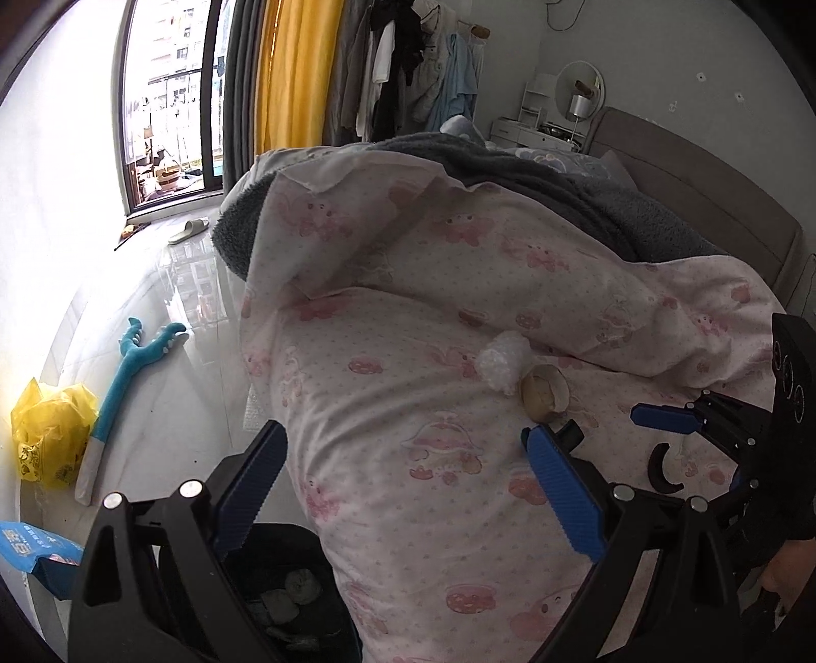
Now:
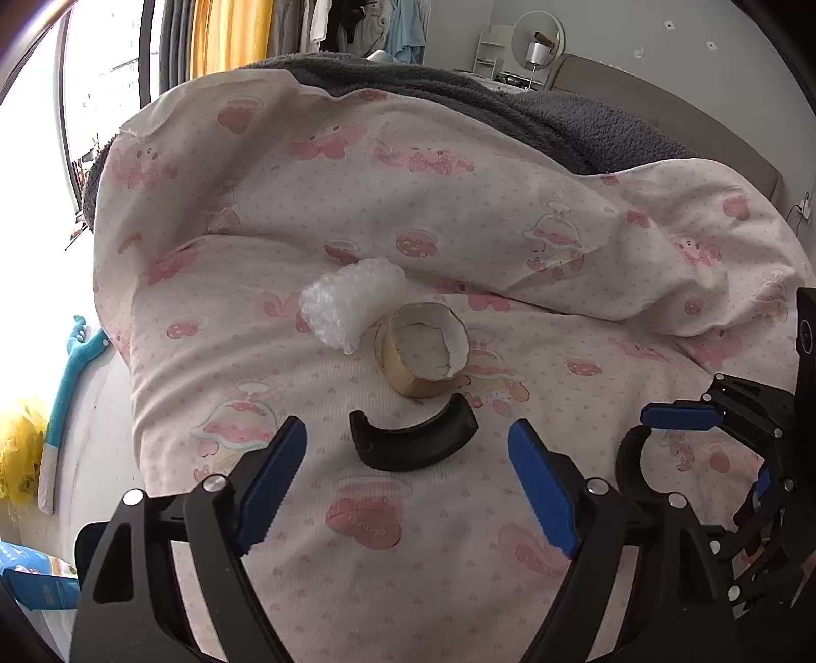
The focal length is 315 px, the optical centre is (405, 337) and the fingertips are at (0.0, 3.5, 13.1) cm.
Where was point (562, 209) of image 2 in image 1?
[621, 299]
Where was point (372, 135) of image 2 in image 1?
[498, 230]
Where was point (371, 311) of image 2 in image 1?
[521, 369]
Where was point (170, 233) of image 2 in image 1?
[327, 280]
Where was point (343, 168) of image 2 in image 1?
[479, 254]
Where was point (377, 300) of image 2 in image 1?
[524, 361]
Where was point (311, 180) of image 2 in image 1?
[457, 260]
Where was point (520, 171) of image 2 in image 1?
[597, 269]
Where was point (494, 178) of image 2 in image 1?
[582, 275]
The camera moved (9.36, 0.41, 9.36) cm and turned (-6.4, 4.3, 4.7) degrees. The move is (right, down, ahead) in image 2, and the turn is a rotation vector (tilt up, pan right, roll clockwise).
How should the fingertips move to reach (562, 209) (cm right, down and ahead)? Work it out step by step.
Match in image 1: (621, 299)
Lens distortion: too large to triangulate
Estimated depth ~ 20.4 cm
Right of the camera ~ 12.0 cm
Down from the camera ~ -9.8 cm
From the fingertips = (right, down, depth) - fingertips = (12.0, -9.8, 20.4) - (0.0, 3.5, 13.1) = (12.0, -13.3, 7.3) cm
Is that point where the fingertips would close? no
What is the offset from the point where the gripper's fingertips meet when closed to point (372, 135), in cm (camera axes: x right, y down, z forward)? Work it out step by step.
Match in image 1: (498, 230)
Lens distortion: too large to triangulate
Estimated depth ~ 21.7 cm
Right of the camera ~ -2.7 cm
Down from the camera ~ -16.5 cm
From the fingertips = (right, down, depth) - fingertips = (-2.7, -16.5, 21.7) - (0.0, 3.5, 13.1) = (-2.7, -20.0, 8.6) cm
Is that point where the fingertips would close? no
